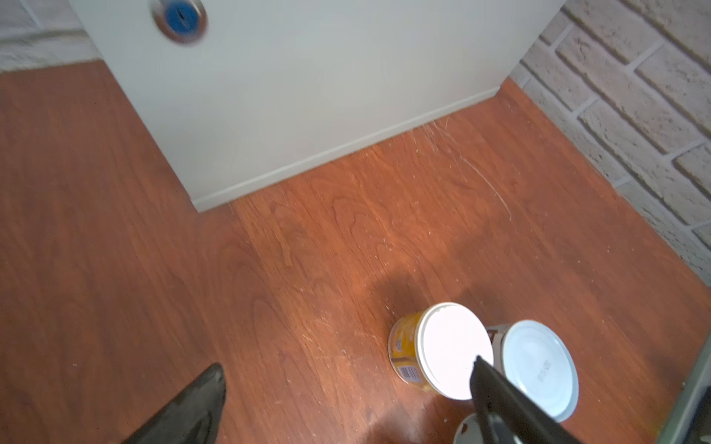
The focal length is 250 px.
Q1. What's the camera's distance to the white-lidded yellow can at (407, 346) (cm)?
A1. 21.1

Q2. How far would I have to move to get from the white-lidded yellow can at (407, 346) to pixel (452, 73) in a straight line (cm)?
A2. 32.2

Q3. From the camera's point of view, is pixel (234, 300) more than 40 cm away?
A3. Nope

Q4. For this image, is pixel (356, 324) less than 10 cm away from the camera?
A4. Nope

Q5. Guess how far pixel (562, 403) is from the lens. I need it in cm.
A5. 21.1

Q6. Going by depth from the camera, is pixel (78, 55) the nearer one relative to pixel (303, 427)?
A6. Nope

